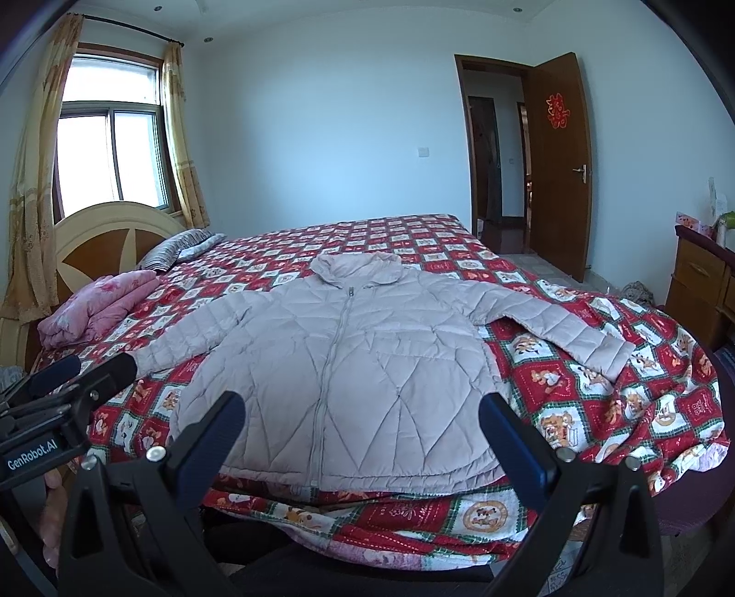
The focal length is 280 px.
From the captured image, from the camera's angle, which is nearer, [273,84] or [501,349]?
[501,349]

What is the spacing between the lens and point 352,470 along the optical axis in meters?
0.29

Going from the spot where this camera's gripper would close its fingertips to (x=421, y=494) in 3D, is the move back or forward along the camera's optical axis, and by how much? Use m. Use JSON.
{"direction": "forward", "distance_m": 0.135}

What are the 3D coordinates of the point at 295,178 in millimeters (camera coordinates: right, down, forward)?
(-594, -1254, 2349)

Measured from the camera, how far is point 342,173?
7.625ft

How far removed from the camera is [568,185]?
1.71 m

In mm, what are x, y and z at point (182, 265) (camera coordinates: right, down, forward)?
(-1032, -279, 1390)

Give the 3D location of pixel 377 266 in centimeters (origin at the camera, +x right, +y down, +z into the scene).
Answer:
(5.2, -13.4, 79.6)

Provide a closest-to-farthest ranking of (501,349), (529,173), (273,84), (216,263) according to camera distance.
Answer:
(501,349)
(216,263)
(273,84)
(529,173)

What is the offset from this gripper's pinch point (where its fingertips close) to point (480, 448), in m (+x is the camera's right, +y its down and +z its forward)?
(0.134, 0.115, 0.138)

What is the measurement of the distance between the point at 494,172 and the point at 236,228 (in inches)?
142.82

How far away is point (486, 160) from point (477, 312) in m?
4.05

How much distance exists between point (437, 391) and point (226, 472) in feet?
0.98

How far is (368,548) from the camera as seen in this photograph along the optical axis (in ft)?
0.65

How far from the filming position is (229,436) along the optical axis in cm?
9.3

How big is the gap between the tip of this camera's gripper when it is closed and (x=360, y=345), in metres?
0.32

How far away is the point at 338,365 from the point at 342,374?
2.1cm

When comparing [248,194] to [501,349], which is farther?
[248,194]

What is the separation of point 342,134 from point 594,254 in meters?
2.41

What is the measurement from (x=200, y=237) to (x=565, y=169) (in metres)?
2.95

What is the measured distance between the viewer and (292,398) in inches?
14.81

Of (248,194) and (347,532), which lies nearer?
(347,532)

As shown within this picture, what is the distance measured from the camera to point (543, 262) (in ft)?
7.71

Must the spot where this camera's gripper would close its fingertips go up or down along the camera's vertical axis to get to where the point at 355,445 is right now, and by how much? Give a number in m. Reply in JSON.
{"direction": "down", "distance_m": 0.122}

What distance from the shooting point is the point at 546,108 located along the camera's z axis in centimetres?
159.8

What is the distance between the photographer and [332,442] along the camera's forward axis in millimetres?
320

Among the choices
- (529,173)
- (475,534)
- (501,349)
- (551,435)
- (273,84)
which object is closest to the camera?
(475,534)
